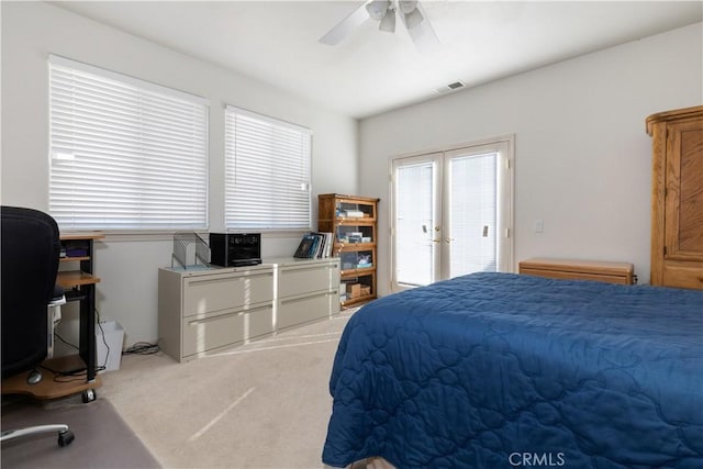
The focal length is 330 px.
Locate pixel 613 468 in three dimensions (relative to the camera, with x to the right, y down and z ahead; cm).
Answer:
(64, 57, 80)

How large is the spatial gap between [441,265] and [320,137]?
222 cm

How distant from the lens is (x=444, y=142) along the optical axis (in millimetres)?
3902

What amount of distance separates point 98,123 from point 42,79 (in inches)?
15.4

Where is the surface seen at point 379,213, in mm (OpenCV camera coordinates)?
(393, -293, 4602)

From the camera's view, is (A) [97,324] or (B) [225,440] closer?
(B) [225,440]

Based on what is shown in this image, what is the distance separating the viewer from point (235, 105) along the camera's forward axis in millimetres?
3367

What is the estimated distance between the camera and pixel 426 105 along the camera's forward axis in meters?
4.05

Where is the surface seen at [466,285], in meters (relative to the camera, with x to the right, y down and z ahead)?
(0.62, 0.27, 1.77)

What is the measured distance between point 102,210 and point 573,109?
13.6 ft

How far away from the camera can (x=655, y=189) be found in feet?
7.54

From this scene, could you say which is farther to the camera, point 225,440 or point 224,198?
point 224,198

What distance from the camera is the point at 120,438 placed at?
64.6 inches

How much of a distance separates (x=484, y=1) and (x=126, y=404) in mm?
3438

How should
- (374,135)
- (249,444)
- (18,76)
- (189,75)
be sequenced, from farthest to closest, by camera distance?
1. (374,135)
2. (189,75)
3. (18,76)
4. (249,444)

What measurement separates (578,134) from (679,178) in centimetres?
96

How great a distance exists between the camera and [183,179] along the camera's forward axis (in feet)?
9.93

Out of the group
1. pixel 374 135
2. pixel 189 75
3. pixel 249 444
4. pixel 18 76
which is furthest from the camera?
pixel 374 135

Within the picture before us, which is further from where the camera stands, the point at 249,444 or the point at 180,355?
the point at 180,355

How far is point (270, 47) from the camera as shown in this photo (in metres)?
2.84

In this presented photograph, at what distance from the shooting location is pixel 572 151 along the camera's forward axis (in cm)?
302

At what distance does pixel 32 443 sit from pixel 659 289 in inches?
127

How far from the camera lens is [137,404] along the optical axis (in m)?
1.96
